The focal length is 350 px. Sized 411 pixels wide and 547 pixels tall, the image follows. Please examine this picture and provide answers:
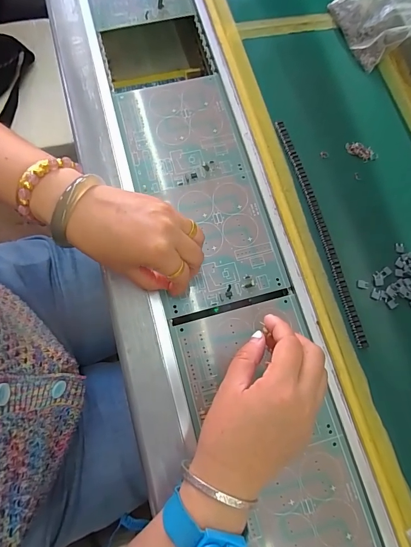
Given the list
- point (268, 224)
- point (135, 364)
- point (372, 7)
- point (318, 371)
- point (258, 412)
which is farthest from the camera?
point (372, 7)

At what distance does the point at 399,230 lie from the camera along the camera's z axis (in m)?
0.34

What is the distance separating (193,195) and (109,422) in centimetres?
29.3

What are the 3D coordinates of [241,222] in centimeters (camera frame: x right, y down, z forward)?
(3.6, -5.2, 35.1)

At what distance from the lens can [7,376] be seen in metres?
0.29

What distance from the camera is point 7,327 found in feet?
0.97

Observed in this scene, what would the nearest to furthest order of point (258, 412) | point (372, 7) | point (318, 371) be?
1. point (258, 412)
2. point (318, 371)
3. point (372, 7)

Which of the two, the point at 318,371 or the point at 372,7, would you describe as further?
the point at 372,7

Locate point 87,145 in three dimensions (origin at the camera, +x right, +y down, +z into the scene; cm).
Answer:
(-12.2, -13.2, 35.7)

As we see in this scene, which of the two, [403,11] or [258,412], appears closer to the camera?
[258,412]

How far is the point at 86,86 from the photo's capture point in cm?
37.2

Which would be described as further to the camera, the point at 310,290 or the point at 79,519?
the point at 79,519

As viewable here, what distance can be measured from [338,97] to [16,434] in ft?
1.52

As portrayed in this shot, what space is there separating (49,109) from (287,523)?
28.10 inches

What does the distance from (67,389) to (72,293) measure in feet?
0.50

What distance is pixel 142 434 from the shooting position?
0.961ft

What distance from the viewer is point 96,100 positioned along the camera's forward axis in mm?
369

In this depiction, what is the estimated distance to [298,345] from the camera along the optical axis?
0.25 m

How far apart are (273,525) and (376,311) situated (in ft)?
0.67

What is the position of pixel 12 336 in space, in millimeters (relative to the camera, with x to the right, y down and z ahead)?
(-167, 54, 300)

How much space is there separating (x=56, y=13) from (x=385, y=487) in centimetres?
58.4

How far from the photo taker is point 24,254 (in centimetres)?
47.6

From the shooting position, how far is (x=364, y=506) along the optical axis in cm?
28.6
